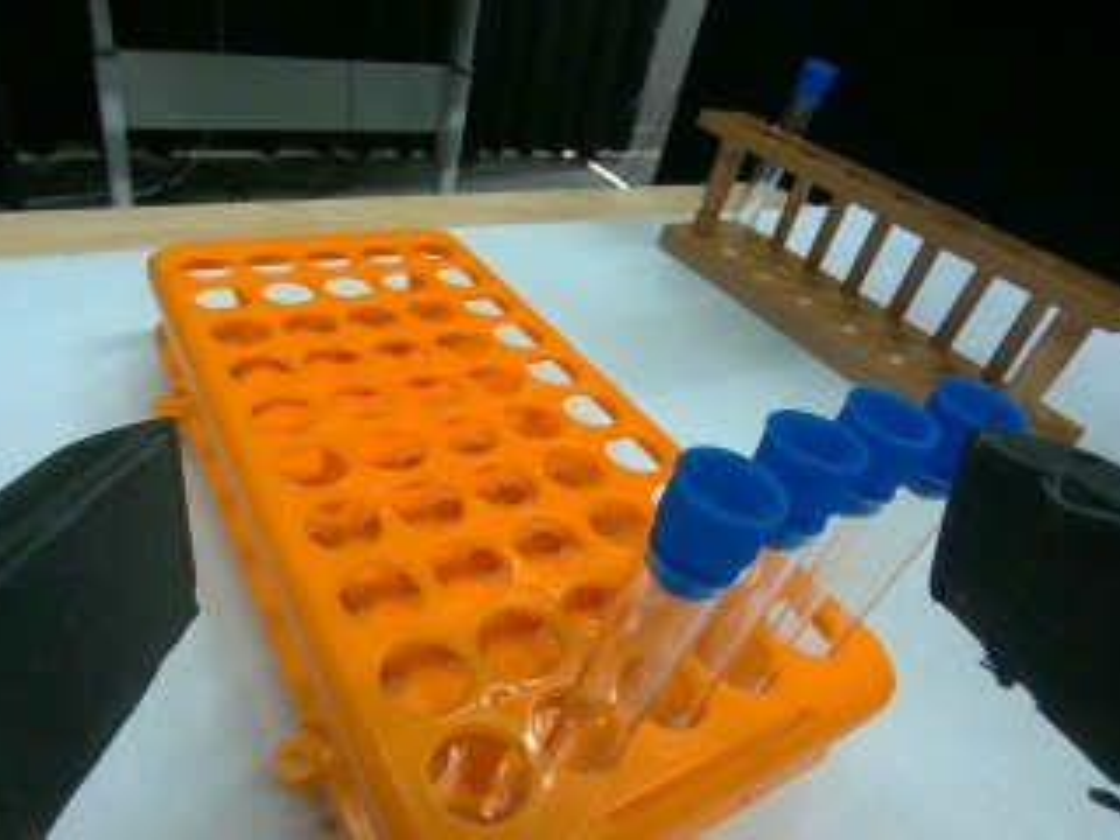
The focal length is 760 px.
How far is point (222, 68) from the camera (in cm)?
155.0
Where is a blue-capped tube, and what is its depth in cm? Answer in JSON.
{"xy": [722, 502], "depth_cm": 11.0}
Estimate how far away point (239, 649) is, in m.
0.205
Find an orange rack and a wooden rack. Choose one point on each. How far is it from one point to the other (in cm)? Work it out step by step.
Orange rack: at (435, 463), depth ≈ 20.4 cm
Wooden rack: at (883, 351), depth ≈ 39.1 cm
Gap in the image plane ≈ 22.3 cm
Depth gap = 39.1 − 20.4 = 18.7 cm
Distance = √(gap in the image plane² + depth gap²) = √(22.3² + 18.7²) = 29.1 cm
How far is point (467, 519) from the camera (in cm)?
18.9
